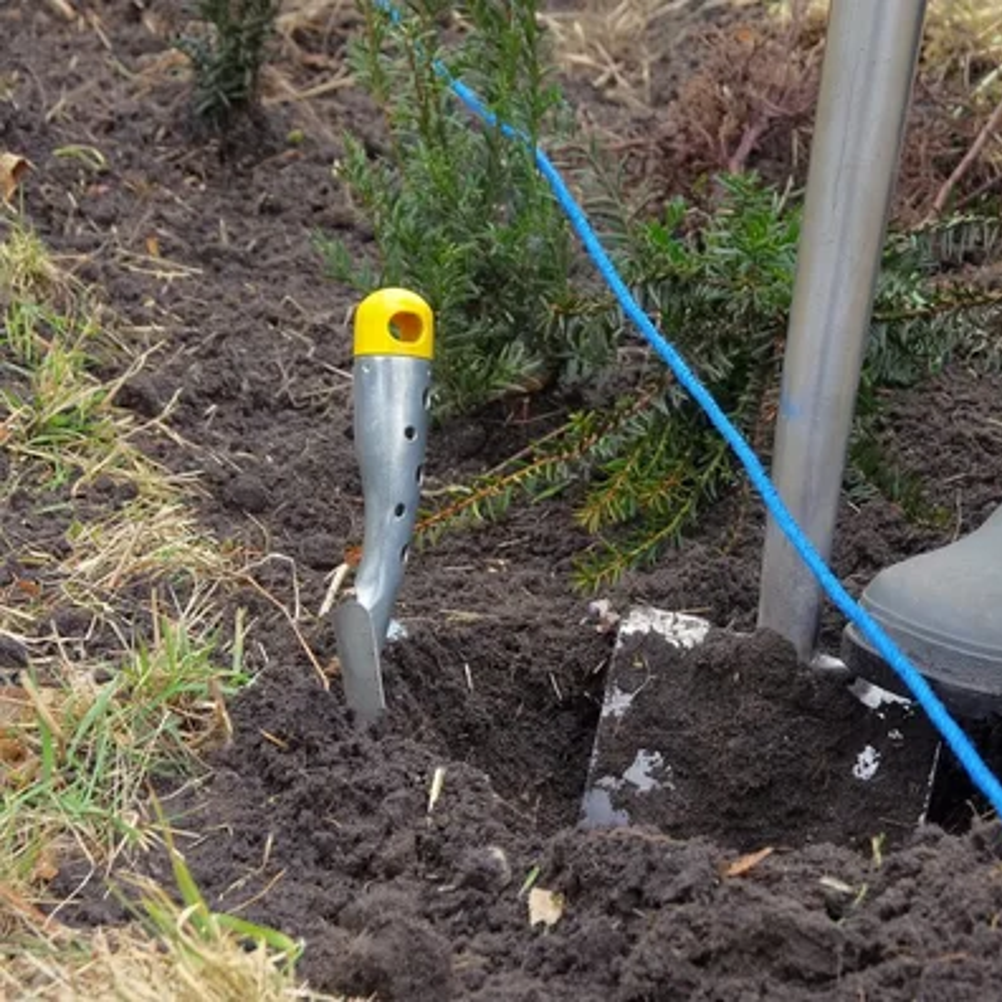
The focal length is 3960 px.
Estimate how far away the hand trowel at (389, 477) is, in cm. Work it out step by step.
Edge pixels: (397, 287), (367, 722)
Real size ~ 22.0 cm
Size in pixels = sqrt((397 - 367)**2 + (722 - 287)**2) = 436 px
Depth = focal length * real size / size in pixels = 3960 * 22.0 / 436 = 199.8 cm
